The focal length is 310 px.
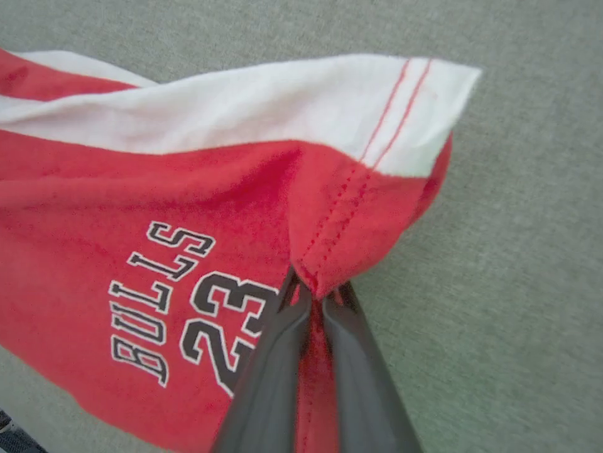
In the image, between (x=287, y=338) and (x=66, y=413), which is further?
(x=66, y=413)

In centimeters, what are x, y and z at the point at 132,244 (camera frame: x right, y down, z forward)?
(-6.7, 0.7, 12.5)

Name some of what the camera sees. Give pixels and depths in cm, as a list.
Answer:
- cloth (105, 208): 12.9 cm

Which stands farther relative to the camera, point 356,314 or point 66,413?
point 66,413

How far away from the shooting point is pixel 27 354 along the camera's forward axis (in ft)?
0.446

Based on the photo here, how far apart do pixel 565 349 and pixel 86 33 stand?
0.864 feet

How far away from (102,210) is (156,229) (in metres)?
0.027

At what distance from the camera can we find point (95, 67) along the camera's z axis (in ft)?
0.488

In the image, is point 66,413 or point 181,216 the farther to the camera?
point 66,413

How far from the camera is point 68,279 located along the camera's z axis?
127 millimetres

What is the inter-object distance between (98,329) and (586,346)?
18.1 centimetres

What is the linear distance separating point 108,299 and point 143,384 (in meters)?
0.035

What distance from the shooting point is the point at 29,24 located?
177 millimetres

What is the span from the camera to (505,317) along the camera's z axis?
10.7cm

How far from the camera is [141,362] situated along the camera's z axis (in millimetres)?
118

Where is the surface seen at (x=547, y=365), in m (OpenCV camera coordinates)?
(0.087, 0.049, 0.103)

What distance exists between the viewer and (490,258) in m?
0.110

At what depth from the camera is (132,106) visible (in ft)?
0.411
